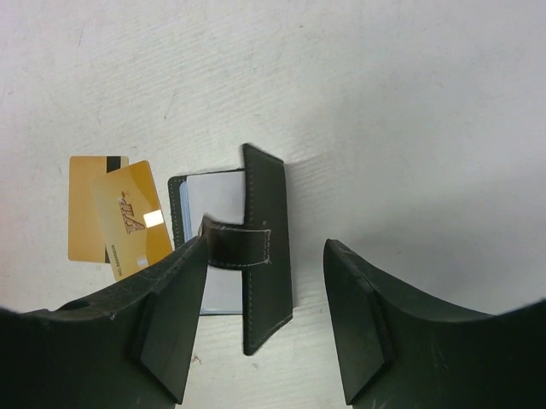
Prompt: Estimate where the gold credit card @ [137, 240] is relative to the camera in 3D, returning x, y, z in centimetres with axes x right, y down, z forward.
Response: [-10.3, 2.9, 25.8]

